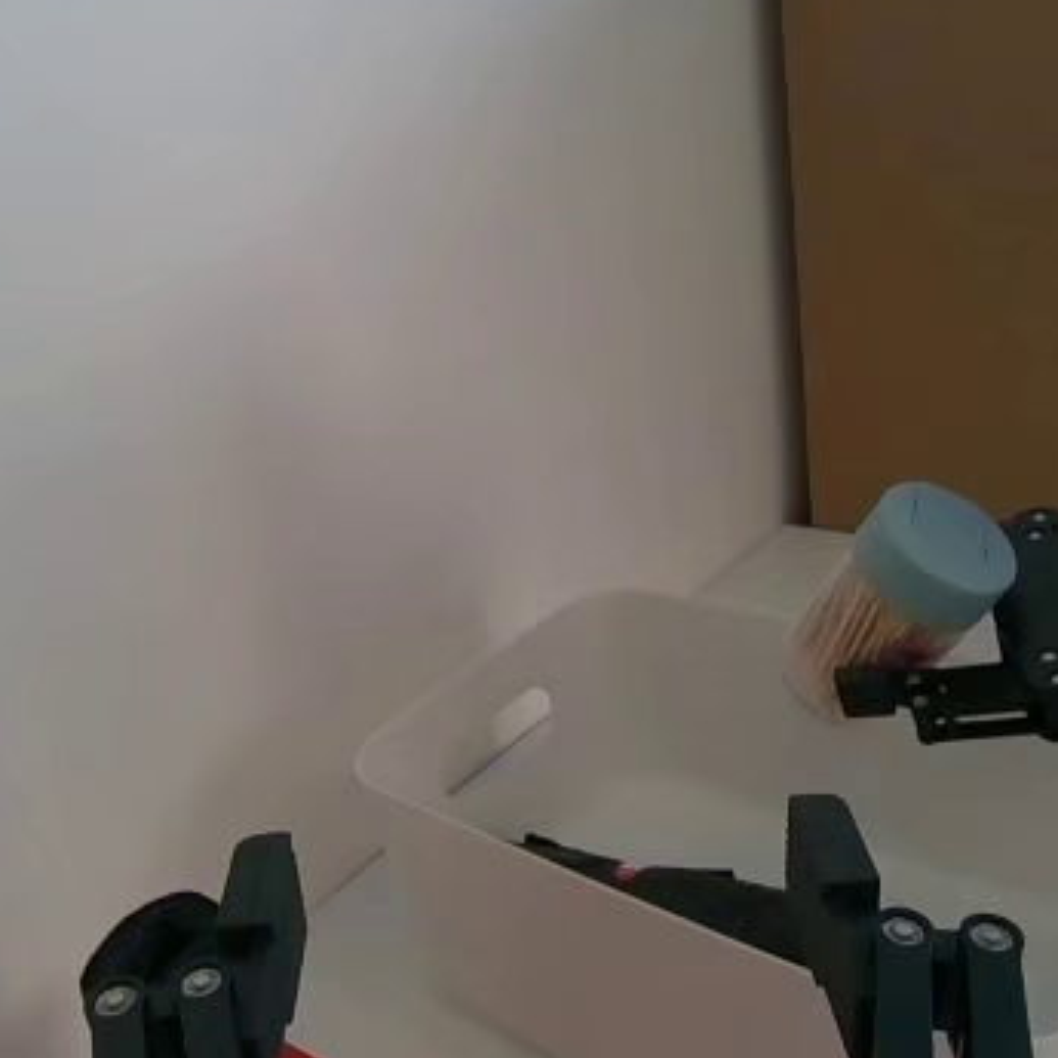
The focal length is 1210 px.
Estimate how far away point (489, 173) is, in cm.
64.4
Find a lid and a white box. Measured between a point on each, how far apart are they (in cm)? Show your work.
Lid: at (933, 553), depth ≈ 39.0 cm
White box: at (633, 728), depth ≈ 63.4 cm
Gap across the image ≈ 13.1 cm
Depth gap = 63.4 − 39.0 = 24.4 cm
Distance = √(gap across the image² + depth gap²) = √(13.1² + 24.4²) = 27.7 cm
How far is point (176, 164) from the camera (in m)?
0.502
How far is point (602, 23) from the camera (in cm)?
69.9
